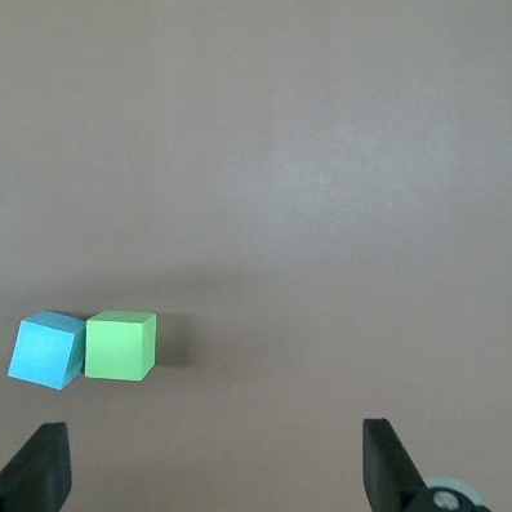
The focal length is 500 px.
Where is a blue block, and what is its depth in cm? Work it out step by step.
Pixel: (48, 354)
Endpoints: (41, 385), (59, 314)
Size in pixels = sqrt((59 - 41)^2 + (385 - 314)^2) = 73 px
Physical size: about 7.7 cm
Depth = focal length * physical size / size in pixels = 500 * 7.7 / 73 = 52.7 cm
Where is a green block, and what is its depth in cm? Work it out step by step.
Pixel: (120, 334)
Endpoints: (120, 311), (120, 379)
Size in pixels = 379 - 311 = 68 px
Physical size: about 7.2 cm
Depth = focal length * physical size / size in pixels = 500 * 7.2 / 68 = 52.9 cm
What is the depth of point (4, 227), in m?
0.571
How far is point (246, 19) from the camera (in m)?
0.557
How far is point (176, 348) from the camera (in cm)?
57.4
